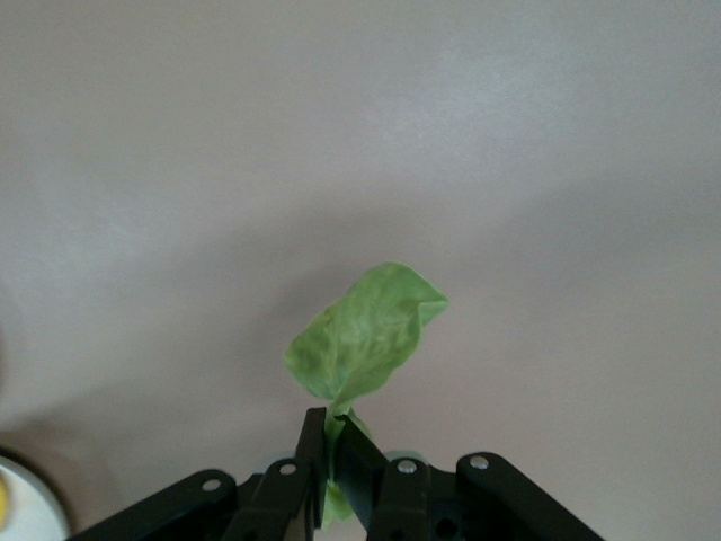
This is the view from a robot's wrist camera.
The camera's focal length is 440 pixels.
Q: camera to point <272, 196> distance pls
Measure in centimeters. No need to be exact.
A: about 36 cm
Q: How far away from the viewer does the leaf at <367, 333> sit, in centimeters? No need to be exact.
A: about 18 cm
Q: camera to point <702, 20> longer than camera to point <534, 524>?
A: yes
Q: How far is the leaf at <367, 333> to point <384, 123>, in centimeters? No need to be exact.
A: about 22 cm
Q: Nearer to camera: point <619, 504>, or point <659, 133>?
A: point <659, 133>
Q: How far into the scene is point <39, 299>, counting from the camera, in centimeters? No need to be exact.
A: about 40 cm
